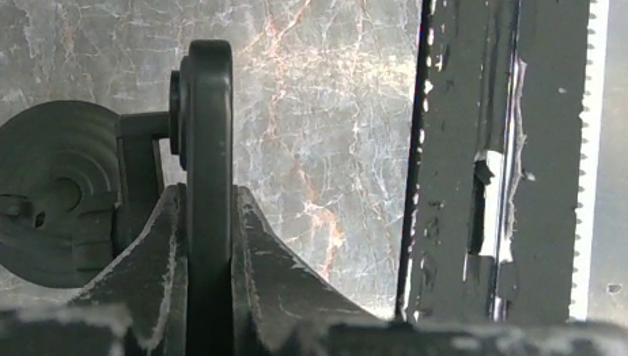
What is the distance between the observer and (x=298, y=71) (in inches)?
14.92

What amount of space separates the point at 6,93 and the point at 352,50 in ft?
0.726

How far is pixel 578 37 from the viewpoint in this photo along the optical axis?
1.395ft

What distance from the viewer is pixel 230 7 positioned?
366 mm

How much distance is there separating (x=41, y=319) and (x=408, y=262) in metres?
0.378

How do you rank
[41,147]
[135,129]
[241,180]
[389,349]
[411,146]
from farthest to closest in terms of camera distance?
[411,146]
[241,180]
[41,147]
[135,129]
[389,349]

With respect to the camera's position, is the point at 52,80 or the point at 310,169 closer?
the point at 52,80

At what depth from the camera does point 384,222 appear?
0.397m

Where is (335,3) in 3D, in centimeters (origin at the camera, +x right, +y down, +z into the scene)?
(1.3, -11.5, 38.4)

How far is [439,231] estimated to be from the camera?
0.406 meters

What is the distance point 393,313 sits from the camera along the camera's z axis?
40.0 cm

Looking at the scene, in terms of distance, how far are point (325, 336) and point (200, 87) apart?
0.066 metres

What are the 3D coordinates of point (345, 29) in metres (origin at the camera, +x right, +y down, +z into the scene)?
(0.020, -0.098, 0.386)

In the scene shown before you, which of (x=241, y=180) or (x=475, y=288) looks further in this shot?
(x=475, y=288)

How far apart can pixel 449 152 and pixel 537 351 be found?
0.378m

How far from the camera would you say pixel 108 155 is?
0.337 metres

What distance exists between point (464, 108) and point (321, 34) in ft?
0.354

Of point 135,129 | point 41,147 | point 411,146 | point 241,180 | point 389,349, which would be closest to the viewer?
point 389,349

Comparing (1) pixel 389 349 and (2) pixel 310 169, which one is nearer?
(1) pixel 389 349

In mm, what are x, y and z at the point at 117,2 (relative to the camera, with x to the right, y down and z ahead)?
(-123, -110, 348)

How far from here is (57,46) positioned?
0.339 metres

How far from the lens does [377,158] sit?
39.4 cm
